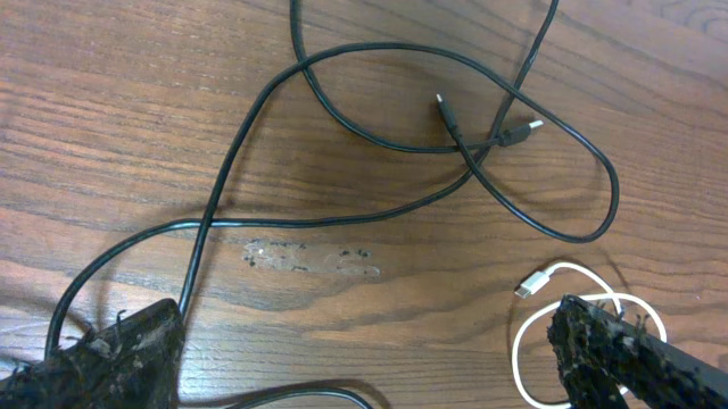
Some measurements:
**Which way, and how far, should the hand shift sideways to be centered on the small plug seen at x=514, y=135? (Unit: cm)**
11 cm right

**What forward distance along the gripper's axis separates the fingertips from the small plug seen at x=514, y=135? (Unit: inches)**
roughly 7 in

